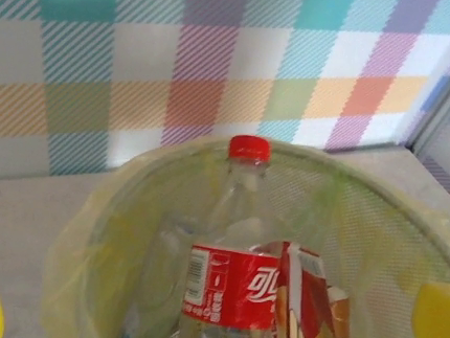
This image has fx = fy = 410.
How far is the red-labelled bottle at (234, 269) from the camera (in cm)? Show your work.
Actual size ≈ 5.9 cm
Opposite edges: (189, 265), (277, 274)
Size in the image = √((277 - 189)² + (274 - 265)²) = 88 px
Distance = focal length · actual size / size in the image = 410 · 5.9 / 88 = 27.5 cm
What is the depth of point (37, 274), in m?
0.51
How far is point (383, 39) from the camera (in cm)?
68.7
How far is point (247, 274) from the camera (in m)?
0.26
